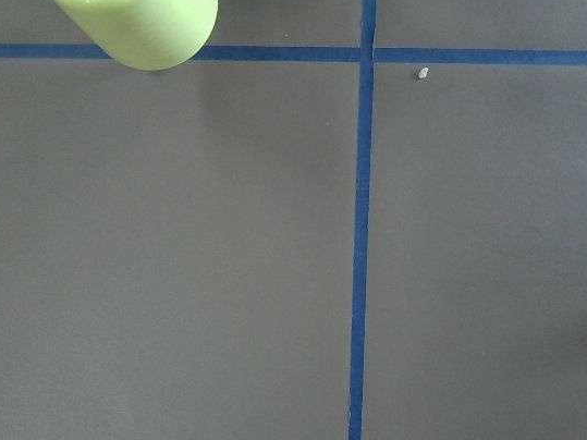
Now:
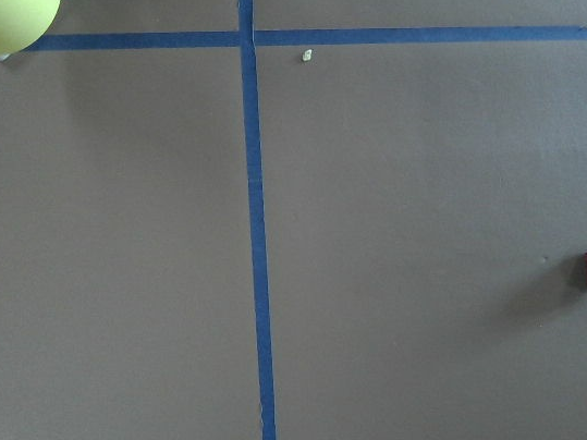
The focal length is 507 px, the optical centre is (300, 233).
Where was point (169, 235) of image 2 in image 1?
[279, 233]
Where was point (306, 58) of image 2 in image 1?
[422, 75]
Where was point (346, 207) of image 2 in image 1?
[448, 220]
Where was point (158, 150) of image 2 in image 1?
[276, 155]
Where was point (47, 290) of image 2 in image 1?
[168, 273]
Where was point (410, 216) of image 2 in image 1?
[510, 232]
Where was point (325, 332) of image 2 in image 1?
[416, 336]
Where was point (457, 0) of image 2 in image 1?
[578, 24]
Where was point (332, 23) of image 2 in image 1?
[450, 43]
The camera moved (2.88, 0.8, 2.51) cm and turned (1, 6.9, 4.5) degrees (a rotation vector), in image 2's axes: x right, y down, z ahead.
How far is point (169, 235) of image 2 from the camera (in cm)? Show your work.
Same point in image 1: (279, 233)
Lens distortion: small
Corrected for the turn = (279, 233) rotated by (-1, -6.9, -4.5) degrees = (218, 246)
Shift in x = 218 − 169 = 49 px
Pixels from centre = 218 − 300 = -82 px
Depth = (focal length × move right − pixels from centre × move ahead) / shift = (507 × 2.88 − (-82) × 2.51) / 49 = (1460.16 − (-205.82)) / 49 = 1665.98 / 49 = 34.0 cm
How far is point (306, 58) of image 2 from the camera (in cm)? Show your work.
Same point in image 1: (422, 75)
Lens distortion: small
Corrected for the turn = (422, 75) rotated by (-1, -6.9, -4.5) degrees = (347, 81)
Shift in x = 347 − 306 = 41 px
Pixels from centre = 347 − 300 = 47 px
Depth = (focal length × move right − pixels from centre × move ahead) / shift = (507 × 2.88 − 47 × 2.51) / 41 = (1460.16 − 117.97) / 41 = 1342.19 / 41 = 32.7 cm
